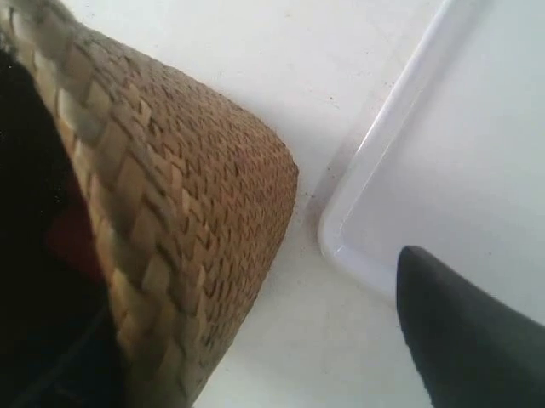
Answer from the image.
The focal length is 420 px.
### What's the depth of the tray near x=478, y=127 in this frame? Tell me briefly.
28.9 centimeters from the camera.

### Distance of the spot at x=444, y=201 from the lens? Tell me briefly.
Estimated at 29.6 centimeters.

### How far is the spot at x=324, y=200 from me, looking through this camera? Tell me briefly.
It's roughly 31.6 centimeters from the lens.

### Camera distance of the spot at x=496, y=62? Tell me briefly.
About 28.5 centimeters from the camera.

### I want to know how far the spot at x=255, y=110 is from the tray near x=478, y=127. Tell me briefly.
That's roughly 15.9 centimeters.

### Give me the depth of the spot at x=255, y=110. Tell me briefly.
It's about 32.7 centimeters away.

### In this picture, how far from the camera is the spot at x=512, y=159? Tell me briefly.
The camera is 28.5 centimeters from the spot at x=512, y=159.

